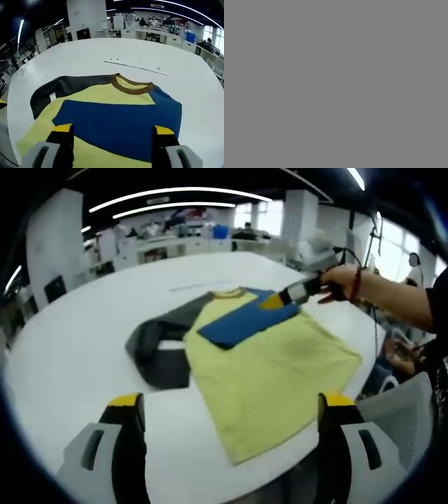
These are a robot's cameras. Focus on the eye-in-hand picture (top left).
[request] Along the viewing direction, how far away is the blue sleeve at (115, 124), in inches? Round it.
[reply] ~7 inches
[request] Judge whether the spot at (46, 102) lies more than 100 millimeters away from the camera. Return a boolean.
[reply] true
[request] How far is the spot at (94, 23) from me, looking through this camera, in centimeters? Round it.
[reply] ~231 centimeters
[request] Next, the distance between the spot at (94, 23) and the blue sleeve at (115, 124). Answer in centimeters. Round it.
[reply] ~302 centimeters
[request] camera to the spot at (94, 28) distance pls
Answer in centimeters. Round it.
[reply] ~238 centimeters
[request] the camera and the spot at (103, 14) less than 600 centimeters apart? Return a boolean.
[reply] true
